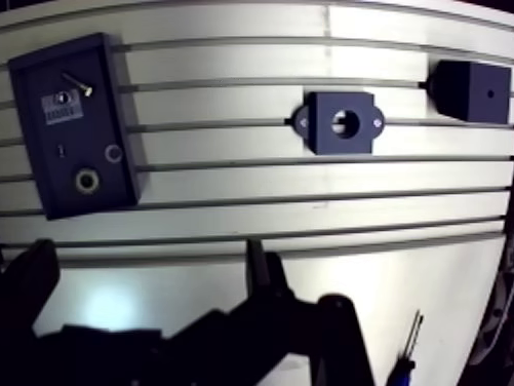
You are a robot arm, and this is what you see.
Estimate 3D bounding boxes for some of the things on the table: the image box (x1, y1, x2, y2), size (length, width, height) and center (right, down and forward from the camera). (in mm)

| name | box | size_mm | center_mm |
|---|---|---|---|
| purple block with hole | [428, 61, 512, 124] | [95, 74, 70] | [279, -134, 450] |
| purple block with hole | [293, 92, 385, 155] | [117, 72, 26] | [105, -87, 467] |

